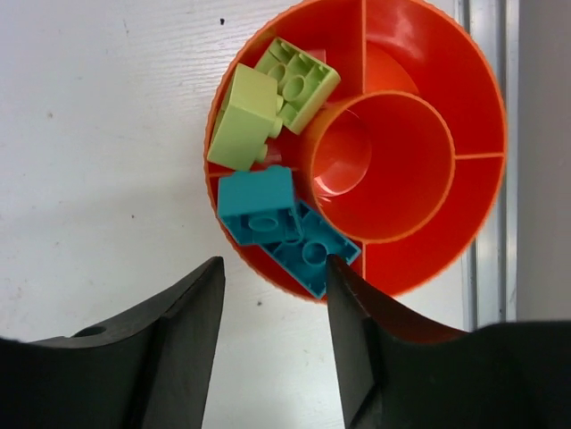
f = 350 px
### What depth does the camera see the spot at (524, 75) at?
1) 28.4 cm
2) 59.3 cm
1) 28.4 cm

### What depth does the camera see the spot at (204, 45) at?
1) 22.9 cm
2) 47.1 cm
1) 22.9 cm

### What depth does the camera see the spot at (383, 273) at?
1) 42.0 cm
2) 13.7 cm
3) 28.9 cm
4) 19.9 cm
4) 19.9 cm

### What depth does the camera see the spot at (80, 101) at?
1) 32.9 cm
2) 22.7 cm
2) 22.7 cm

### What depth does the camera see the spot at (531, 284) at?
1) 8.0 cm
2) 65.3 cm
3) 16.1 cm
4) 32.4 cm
4) 32.4 cm

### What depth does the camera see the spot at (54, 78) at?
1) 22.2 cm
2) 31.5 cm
1) 22.2 cm

